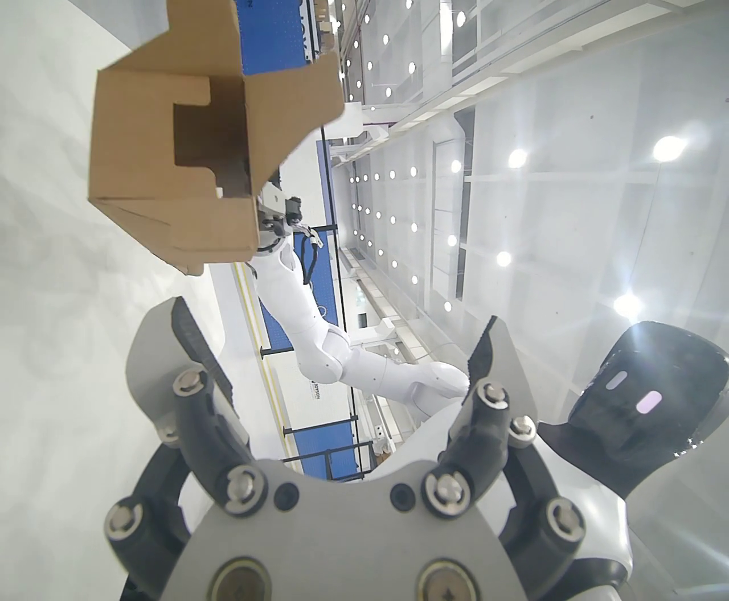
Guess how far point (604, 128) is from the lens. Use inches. 114.0 inches
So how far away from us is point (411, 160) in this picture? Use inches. 244.0 inches
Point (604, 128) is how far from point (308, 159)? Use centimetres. 343.4 centimetres
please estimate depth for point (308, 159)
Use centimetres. 272.9 centimetres
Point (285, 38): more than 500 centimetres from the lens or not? no
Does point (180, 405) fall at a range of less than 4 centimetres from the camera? no
